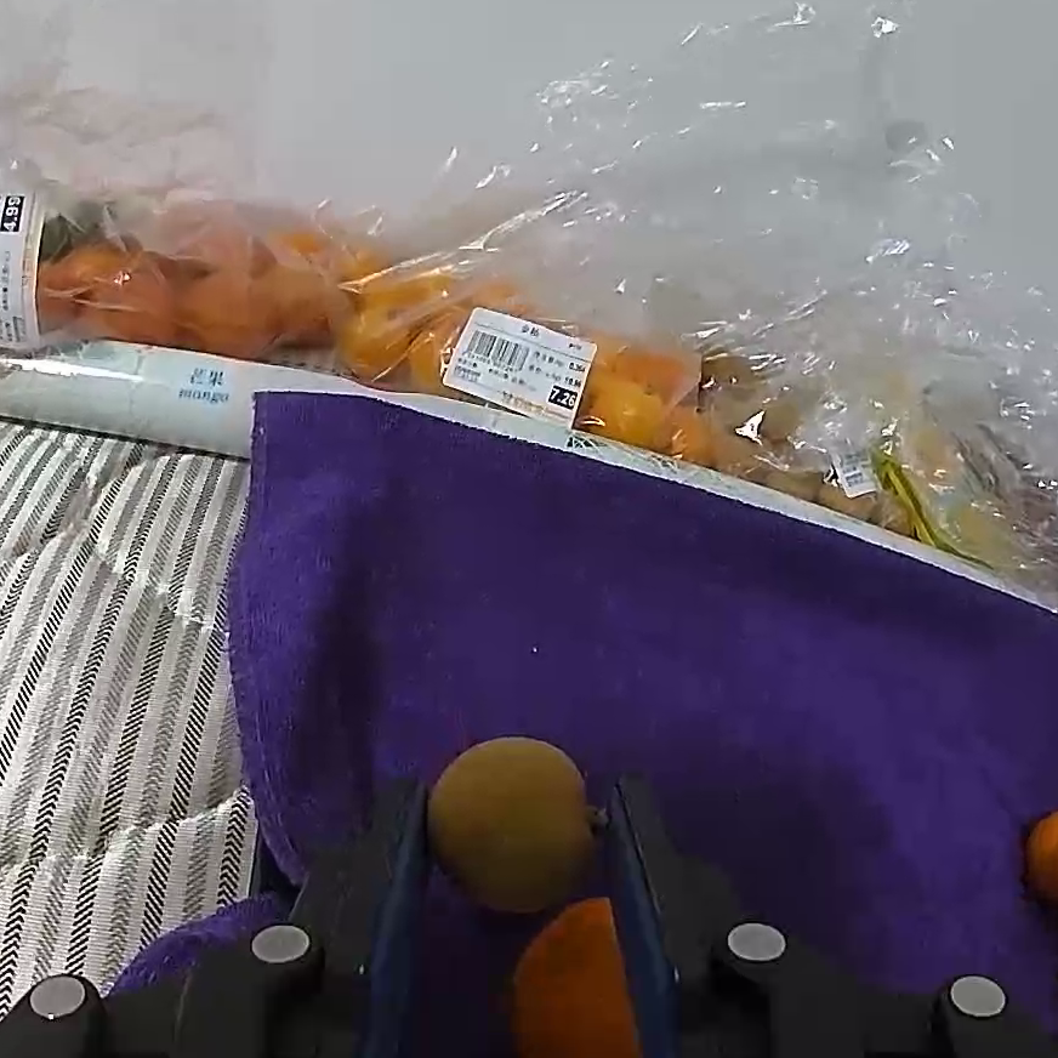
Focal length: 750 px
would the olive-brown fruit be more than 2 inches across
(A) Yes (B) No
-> (B) No
